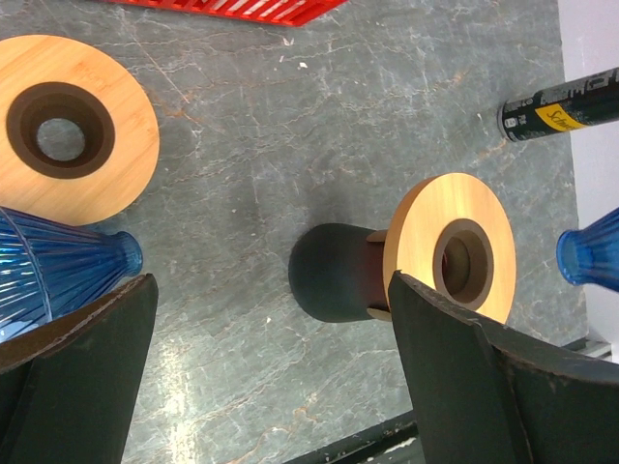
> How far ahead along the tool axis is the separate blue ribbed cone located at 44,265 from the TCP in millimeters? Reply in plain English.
42 mm more.
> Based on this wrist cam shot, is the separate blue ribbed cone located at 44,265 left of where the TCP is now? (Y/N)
Y.
